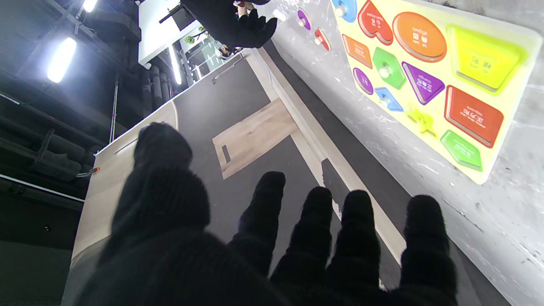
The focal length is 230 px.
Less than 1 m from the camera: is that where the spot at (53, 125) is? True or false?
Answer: false
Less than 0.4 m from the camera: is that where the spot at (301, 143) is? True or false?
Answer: false
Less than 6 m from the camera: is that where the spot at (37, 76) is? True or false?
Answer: true
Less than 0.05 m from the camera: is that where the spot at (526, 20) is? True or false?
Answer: false
